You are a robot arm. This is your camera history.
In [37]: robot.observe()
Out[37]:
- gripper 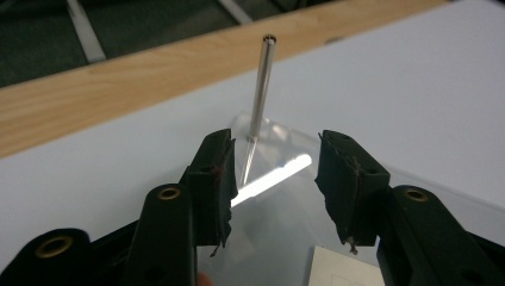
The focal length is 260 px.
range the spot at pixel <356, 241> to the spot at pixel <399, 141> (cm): 13
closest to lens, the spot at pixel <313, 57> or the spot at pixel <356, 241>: spot at pixel <356, 241>
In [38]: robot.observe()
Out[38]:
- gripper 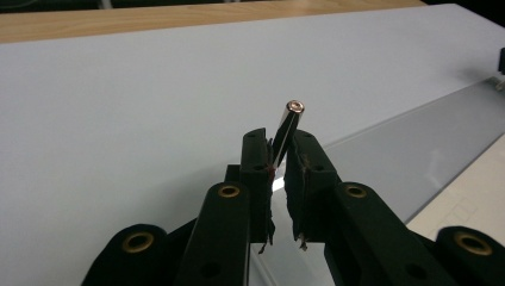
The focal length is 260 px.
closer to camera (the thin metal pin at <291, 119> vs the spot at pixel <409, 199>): thin metal pin at <291, 119>
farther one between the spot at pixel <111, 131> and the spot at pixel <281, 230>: spot at pixel <111, 131>
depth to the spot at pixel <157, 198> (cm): 13
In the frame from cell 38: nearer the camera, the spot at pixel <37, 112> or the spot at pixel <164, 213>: spot at pixel <164, 213>
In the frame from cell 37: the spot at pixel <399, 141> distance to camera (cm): 18
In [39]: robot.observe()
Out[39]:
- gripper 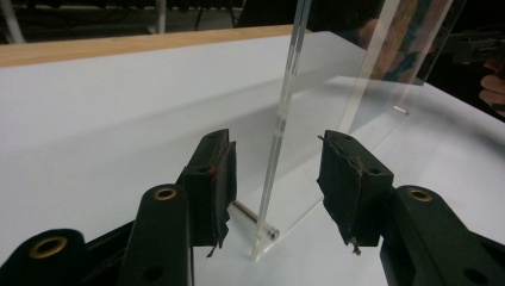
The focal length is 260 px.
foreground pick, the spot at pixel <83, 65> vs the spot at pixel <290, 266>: spot at pixel <290, 266>
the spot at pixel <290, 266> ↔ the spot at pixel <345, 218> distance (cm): 11
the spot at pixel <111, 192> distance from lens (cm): 18
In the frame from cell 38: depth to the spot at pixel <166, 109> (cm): 17
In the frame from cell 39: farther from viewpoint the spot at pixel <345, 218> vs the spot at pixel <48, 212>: spot at pixel <48, 212>
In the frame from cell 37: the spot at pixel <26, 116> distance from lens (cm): 18
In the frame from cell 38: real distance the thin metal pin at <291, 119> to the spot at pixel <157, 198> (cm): 8
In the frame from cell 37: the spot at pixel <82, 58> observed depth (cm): 111
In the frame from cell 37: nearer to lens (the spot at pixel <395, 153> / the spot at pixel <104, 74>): spot at pixel <395, 153>
